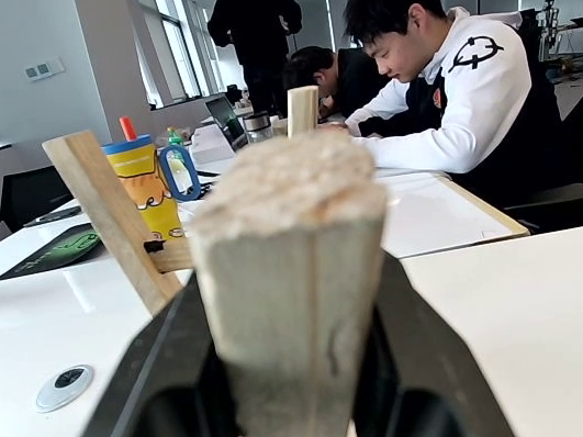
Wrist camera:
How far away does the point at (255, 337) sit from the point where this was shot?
About 5.9 cm from the camera.
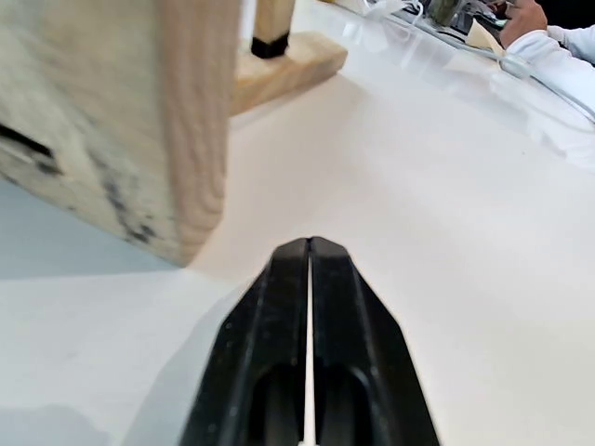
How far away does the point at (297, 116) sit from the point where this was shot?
About 19.0 cm from the camera.
